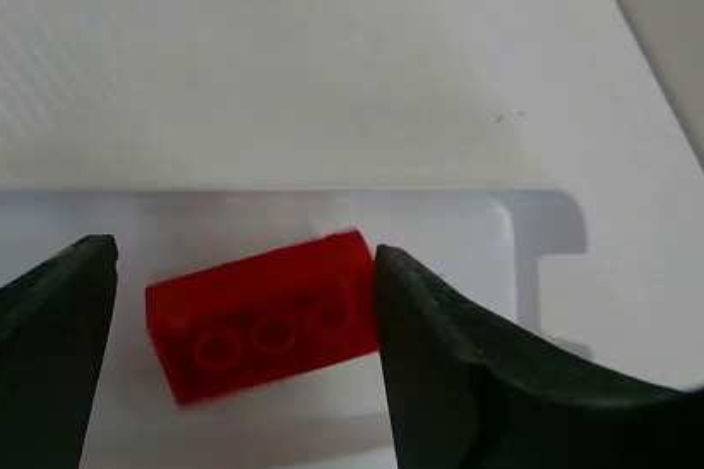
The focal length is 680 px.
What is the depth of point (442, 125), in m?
0.257
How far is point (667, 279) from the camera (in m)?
0.305
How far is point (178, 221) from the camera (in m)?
0.211
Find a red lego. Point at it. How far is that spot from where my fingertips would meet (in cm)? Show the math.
Where the fingertips would meet: at (239, 259), depth ≈ 14.9 cm
Red lego: at (280, 314), depth ≈ 17.4 cm
Forward = object depth − fingertip depth = 17.4 − 14.9 = 2.5 cm
Right of the fingertips ≈ 0.9 cm
Down from the fingertips ≈ 1.7 cm
Distance = √(forward² + right² + down²) = √(2.5² + 0.9² + 1.7²) = 3.2 cm
